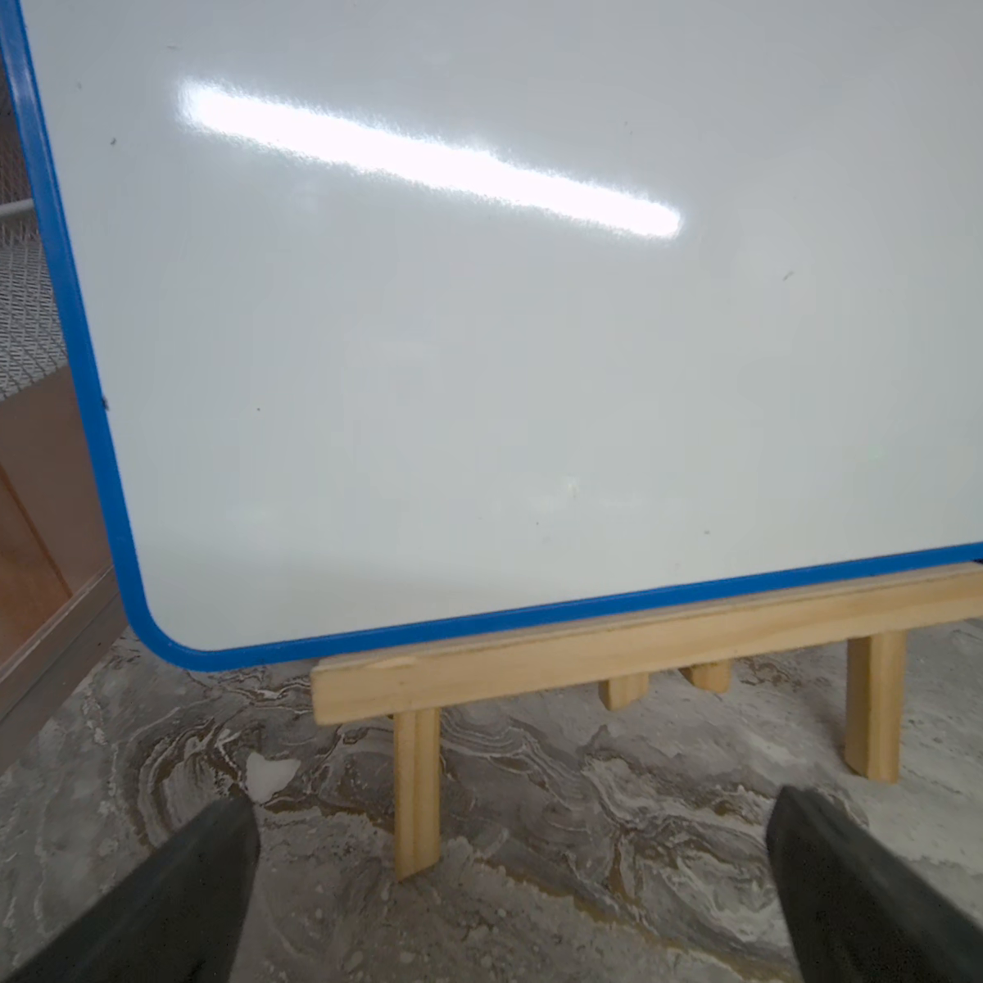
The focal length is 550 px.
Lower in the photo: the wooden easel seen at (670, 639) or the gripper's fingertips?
The gripper's fingertips
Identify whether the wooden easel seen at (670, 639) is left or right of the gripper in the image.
Right
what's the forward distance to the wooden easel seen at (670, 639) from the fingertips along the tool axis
0.061 metres
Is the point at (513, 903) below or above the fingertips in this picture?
Below
